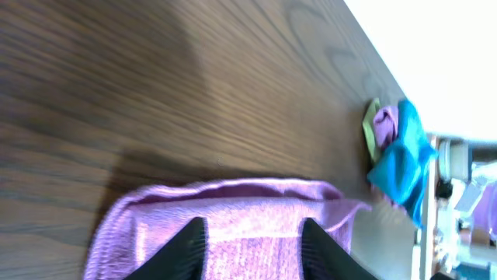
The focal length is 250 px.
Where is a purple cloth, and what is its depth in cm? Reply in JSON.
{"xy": [385, 120], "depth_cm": 43.3}
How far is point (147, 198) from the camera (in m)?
0.150
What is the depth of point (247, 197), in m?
0.211
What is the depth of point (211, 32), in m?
0.203
